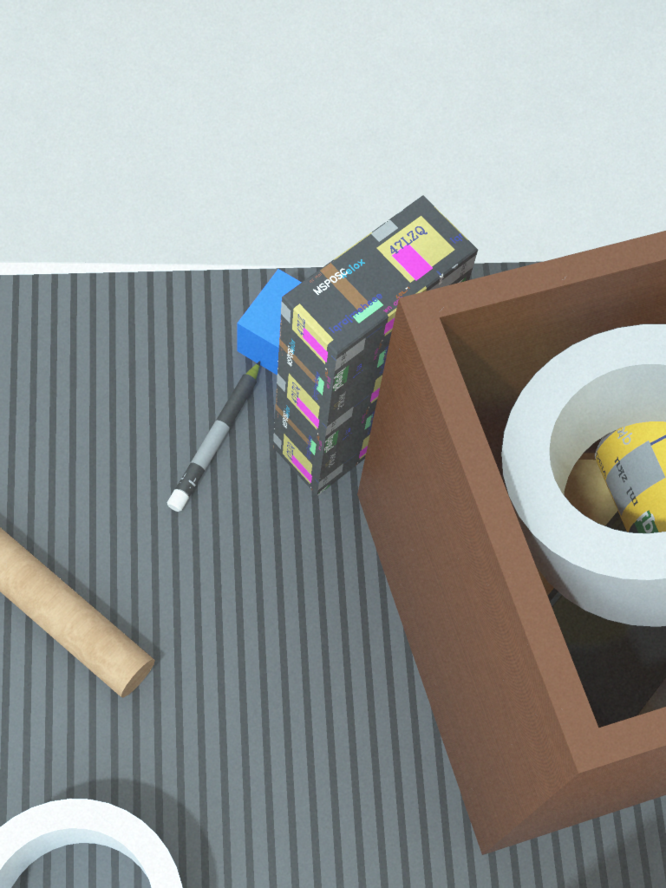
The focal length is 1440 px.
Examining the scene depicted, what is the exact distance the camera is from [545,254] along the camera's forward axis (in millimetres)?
1790

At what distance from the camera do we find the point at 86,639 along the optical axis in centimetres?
72.0

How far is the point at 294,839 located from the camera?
0.712m

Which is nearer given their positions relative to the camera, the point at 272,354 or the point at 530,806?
the point at 530,806

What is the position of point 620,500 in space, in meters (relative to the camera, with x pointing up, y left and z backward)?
(-0.025, -0.129, -0.646)

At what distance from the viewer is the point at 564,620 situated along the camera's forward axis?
26.01 inches

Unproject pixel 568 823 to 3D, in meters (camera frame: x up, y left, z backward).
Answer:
(-0.185, -0.115, -0.702)

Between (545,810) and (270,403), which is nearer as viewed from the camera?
(545,810)

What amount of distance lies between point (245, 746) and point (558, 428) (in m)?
0.251

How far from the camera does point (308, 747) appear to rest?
2.395 feet

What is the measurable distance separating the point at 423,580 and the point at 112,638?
0.162m

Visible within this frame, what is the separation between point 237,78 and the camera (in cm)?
186.6

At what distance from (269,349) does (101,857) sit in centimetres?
27.9

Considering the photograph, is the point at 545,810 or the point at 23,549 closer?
the point at 545,810

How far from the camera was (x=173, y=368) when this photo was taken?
2.656 ft

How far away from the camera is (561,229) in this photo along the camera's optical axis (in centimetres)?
180.6

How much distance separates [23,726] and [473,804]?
0.228m
